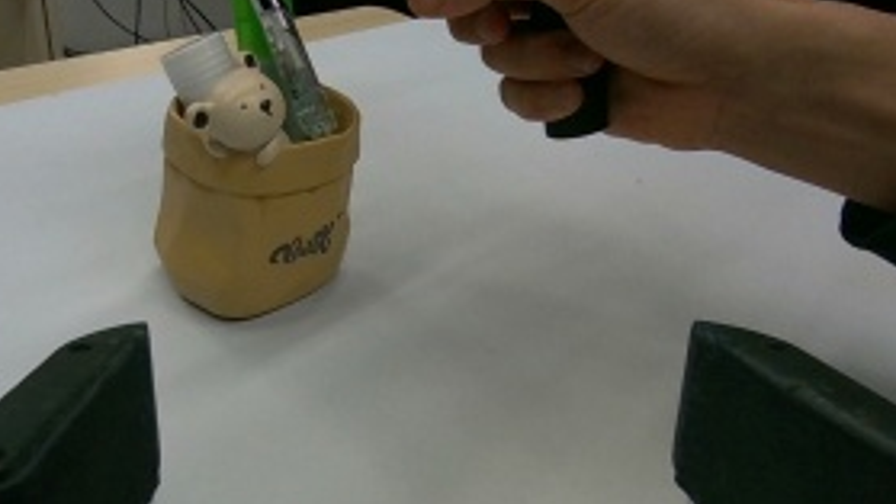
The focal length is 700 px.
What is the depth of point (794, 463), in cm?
7.9
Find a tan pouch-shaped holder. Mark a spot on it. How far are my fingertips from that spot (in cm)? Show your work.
Where the fingertips would meet: pixel (422, 358), depth ≈ 11.4 cm
Tan pouch-shaped holder: pixel (252, 226), depth ≈ 26.4 cm
Forward = object depth - fingertip depth = 26.4 - 11.4 = 15.0 cm
Right of the fingertips ≈ -5.2 cm
Down from the fingertips ≈ -4.0 cm
Total distance = √(forward² + right² + down²) = √(15.0² + (-5.2)² + (-4.0)²) = 16.4 cm
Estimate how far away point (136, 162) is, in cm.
38.3
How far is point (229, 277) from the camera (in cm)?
27.5
